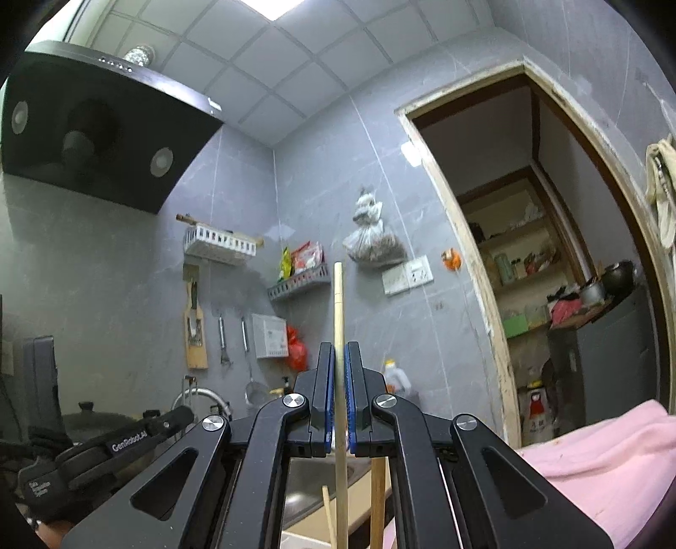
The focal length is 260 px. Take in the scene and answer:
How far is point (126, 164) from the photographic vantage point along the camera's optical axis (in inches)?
19.27

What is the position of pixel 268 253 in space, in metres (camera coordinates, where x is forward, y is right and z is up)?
(1.137, -0.301, 0.130)

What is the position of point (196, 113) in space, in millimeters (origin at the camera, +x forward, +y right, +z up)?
(438, -316, 385)

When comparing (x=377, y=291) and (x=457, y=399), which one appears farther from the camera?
(x=377, y=291)

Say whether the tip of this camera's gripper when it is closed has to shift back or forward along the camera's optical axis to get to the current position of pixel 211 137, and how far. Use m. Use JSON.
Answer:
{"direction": "forward", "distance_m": 0.389}

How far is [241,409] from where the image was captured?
0.75 meters

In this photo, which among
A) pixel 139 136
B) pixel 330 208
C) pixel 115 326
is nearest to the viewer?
pixel 139 136

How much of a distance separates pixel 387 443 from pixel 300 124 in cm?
161.2

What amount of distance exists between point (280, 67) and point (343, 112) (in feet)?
1.37

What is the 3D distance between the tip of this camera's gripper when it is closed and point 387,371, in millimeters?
685

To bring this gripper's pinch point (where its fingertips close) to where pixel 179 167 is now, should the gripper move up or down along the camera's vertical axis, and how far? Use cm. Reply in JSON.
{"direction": "up", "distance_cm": 35.8}

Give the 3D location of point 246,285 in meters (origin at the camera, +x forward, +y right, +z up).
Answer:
(0.977, -0.349, -0.014)

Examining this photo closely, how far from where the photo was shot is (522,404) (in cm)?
127.4

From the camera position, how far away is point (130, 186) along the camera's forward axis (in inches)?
22.43

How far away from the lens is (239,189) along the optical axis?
111.2 centimetres

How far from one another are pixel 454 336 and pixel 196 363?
789mm

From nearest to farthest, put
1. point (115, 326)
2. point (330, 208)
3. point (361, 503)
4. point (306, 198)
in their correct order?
point (361, 503), point (115, 326), point (330, 208), point (306, 198)

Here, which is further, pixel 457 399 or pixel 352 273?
pixel 352 273

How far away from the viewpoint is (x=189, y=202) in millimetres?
858

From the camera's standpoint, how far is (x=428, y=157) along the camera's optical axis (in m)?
0.87

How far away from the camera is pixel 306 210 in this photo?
3.848 ft

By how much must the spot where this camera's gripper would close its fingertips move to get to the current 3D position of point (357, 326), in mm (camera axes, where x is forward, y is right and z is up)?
(786, 78, -122)

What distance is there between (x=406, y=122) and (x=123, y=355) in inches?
52.09

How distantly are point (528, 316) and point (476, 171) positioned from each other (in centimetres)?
122.6

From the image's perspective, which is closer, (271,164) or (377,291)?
(377,291)

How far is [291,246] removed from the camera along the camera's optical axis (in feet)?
3.90

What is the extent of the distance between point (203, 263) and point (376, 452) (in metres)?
0.92
